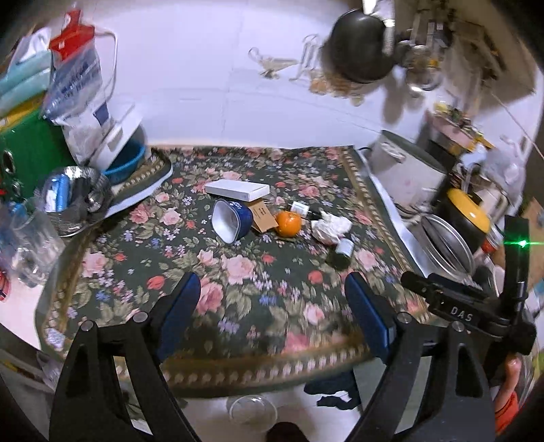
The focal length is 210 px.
From the viewpoint of this photo, the surface at (232,207) is 0.322 m away.
Seen from the camera, the surface at (199,145) lies at a depth of 0.521 m.
The estimated depth of the surface at (322,324) from the camera is 0.270 m.
Relative to the camera, the surface at (351,193) sits at a depth of 0.551 m.
Measured from the camera, the farther of the surface at (182,141) and the surface at (283,371) is the surface at (182,141).
The scene depth at the surface at (305,280) is 0.323 m.
